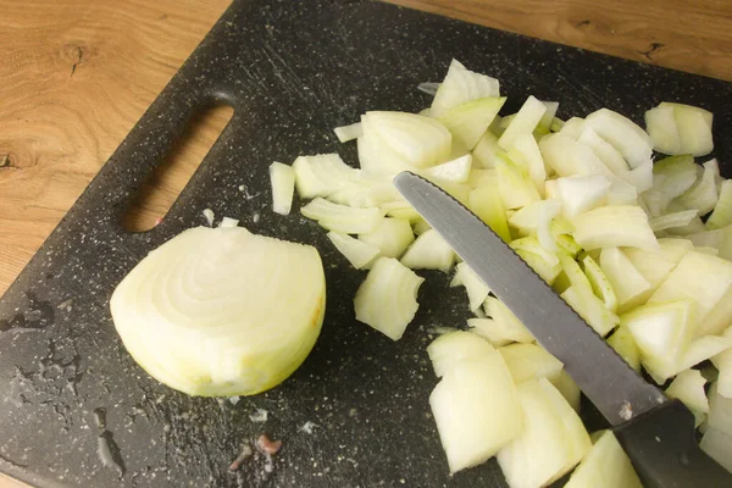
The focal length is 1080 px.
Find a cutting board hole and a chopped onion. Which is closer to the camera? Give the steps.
Cutting board hole: pixel (176, 170), depth ≈ 48.9 cm
Chopped onion: pixel (222, 310), depth ≈ 39.8 cm
Depths: 39.8 < 48.9
Closer to the camera: chopped onion
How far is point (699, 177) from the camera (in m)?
0.460
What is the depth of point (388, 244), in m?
0.440
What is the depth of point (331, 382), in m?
0.417
